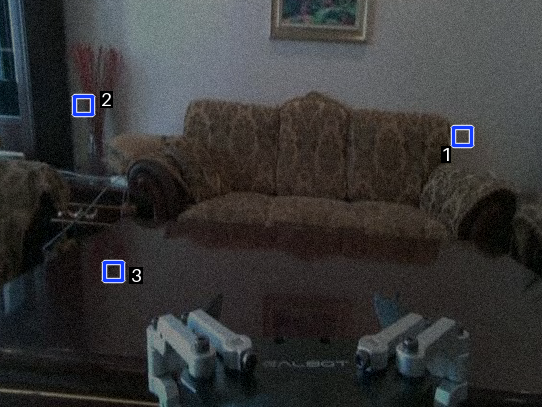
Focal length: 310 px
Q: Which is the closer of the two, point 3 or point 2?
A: Point 3.
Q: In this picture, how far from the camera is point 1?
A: 8.5 feet.
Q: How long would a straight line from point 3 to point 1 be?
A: 8.9 feet.
